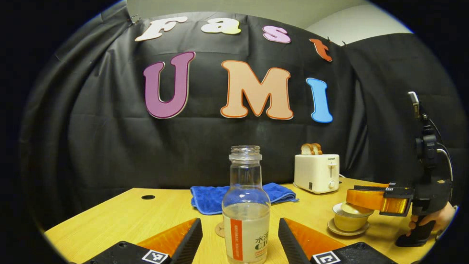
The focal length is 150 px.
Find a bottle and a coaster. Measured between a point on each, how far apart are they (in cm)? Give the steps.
Bottle: pixel (245, 202), depth: about 15.6 cm
Coaster: pixel (220, 232), depth: about 26.2 cm
Gap in the image plane: about 12.3 cm
Depth gap = 26.2 - 15.6 = 10.6 cm
Total distance = sqrt(gap in the image plane^2 + depth gap^2) = sqrt(12.3^2 + 10.6^2) = 16.2 cm
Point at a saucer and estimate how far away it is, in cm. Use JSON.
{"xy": [332, 227], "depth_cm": 21.9}
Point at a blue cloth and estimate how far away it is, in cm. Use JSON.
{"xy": [207, 195], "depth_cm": 42.3}
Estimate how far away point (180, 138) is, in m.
0.57
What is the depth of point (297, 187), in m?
0.63
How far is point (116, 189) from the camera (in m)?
0.52
